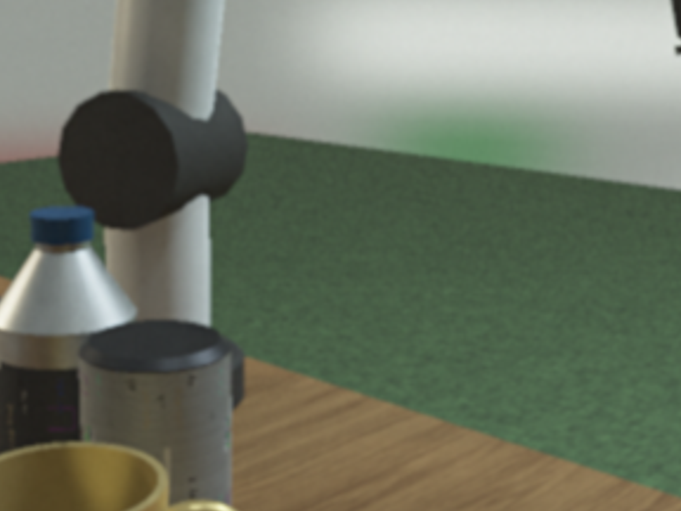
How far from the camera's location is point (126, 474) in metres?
0.44

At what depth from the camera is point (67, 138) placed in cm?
71.3

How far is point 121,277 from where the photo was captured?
2.416 feet

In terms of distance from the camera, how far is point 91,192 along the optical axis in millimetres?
715

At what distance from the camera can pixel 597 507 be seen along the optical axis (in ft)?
2.11

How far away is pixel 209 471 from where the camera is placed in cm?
50.7

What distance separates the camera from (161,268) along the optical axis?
0.73 metres

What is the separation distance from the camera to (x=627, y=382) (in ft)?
8.98
